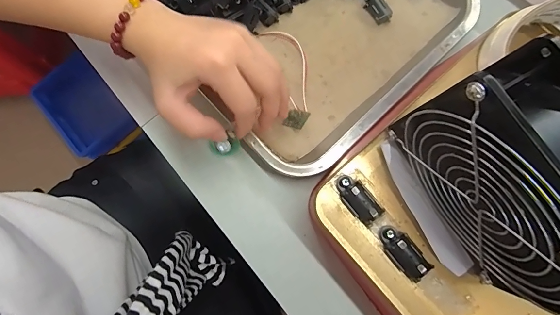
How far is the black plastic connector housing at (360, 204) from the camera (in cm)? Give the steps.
Endpoints: (338, 177), (376, 220)
Actual size ~ 3.9 cm
Apparent size = sqrt((376 - 338)**2 + (220 - 177)**2) = 57 px
Focal length ~ 340 px
Depth = focal length * actual size / apparent size = 340 * 3.9 / 57 = 23.3 cm
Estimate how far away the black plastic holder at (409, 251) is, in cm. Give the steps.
Endpoints: (382, 228), (423, 277)
Actual size ~ 4.3 cm
Apparent size = sqrt((423 - 382)**2 + (277 - 228)**2) = 64 px
Depth = focal length * actual size / apparent size = 340 * 4.3 / 64 = 22.8 cm
